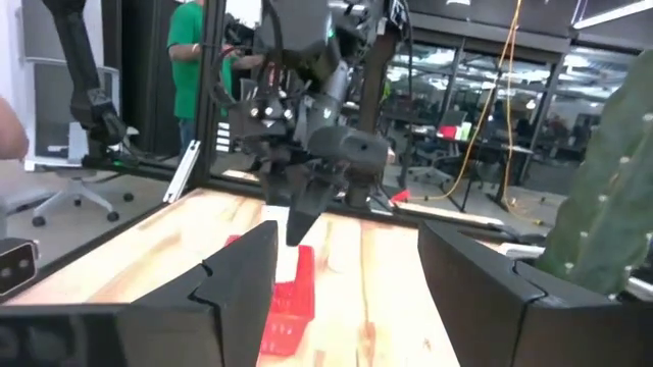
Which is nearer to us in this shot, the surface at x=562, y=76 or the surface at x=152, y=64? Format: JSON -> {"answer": "surface at x=152, y=64"}
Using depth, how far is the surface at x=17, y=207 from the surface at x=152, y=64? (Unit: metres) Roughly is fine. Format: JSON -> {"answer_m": 1.6}
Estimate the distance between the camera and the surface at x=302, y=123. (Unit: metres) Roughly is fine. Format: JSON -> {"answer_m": 0.3}
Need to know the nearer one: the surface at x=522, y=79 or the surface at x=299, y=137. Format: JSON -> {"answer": "surface at x=299, y=137"}
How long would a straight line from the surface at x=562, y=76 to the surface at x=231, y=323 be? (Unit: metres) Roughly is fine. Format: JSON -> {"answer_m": 5.3}
